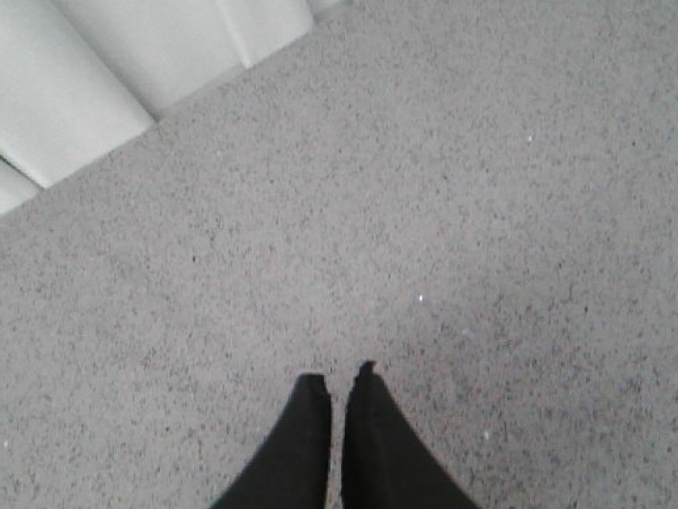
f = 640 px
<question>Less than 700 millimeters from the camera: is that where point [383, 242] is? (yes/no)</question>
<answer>yes</answer>
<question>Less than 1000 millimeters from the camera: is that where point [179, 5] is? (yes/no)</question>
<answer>yes</answer>
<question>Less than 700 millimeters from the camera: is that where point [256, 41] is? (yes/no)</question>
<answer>yes</answer>
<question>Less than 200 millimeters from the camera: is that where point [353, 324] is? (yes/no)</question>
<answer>no</answer>
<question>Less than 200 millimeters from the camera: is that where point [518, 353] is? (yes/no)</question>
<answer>no</answer>
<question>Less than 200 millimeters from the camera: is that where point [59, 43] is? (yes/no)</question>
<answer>no</answer>
